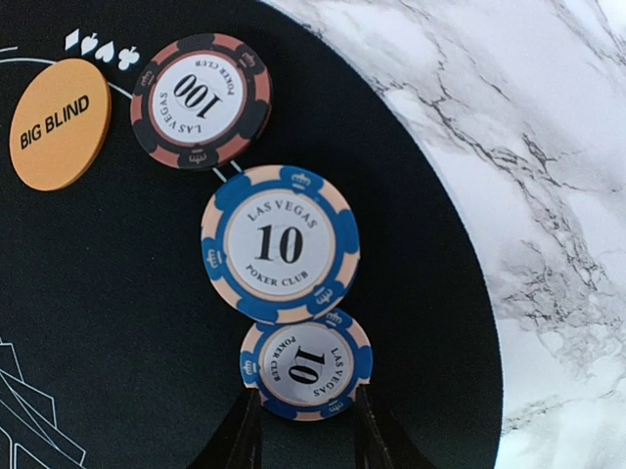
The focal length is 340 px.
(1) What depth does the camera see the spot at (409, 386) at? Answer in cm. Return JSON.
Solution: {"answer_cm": 9.8}
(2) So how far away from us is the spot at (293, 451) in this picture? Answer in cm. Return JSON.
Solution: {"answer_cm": 9.8}
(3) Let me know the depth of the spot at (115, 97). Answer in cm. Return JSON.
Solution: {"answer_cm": 9.5}
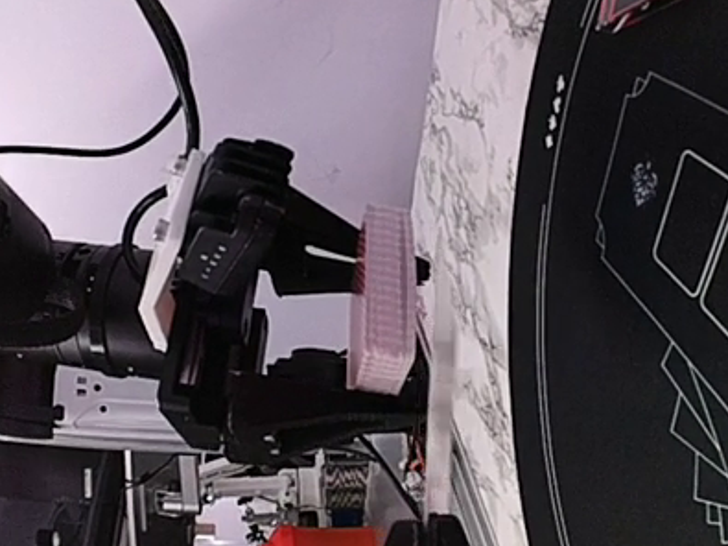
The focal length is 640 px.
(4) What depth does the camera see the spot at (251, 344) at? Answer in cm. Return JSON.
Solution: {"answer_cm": 28.3}
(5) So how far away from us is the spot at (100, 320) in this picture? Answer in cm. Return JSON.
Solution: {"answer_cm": 24.6}
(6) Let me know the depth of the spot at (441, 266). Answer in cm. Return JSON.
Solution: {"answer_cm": 56.0}
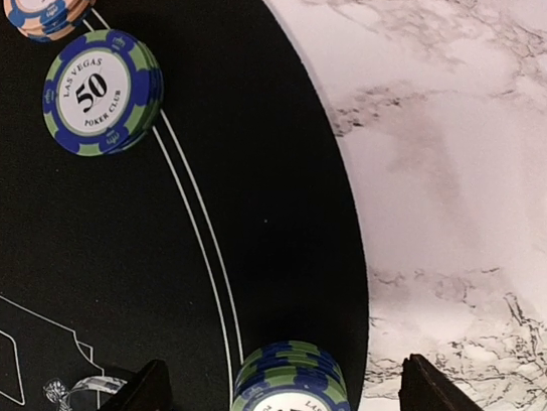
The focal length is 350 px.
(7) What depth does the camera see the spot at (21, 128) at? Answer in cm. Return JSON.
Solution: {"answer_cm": 10.8}
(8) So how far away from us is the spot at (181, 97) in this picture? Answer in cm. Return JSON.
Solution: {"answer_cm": 10.5}
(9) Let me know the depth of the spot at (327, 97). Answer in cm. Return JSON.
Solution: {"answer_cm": 10.6}
